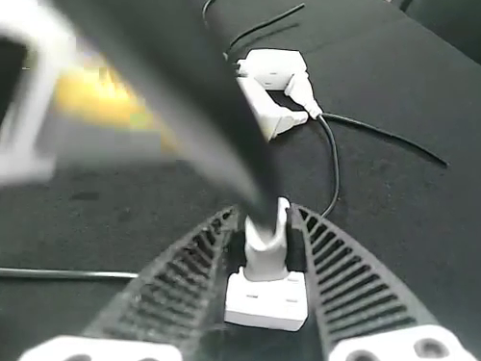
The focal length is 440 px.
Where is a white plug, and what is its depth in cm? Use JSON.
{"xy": [265, 244], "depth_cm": 11.6}
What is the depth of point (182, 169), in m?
0.298
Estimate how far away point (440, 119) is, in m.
0.388
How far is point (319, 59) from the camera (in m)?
0.407
